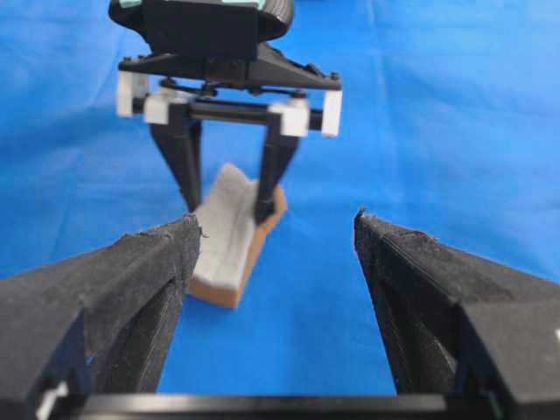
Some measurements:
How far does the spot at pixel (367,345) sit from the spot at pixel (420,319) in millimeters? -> 276 millimeters.
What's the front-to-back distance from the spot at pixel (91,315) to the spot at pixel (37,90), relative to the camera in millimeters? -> 440 millimeters.
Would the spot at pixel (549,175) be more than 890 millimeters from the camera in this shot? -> No.
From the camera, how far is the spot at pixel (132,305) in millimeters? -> 117 millimeters.
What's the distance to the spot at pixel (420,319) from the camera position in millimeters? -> 99 millimeters.
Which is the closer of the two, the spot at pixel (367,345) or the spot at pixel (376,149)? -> The spot at pixel (367,345).
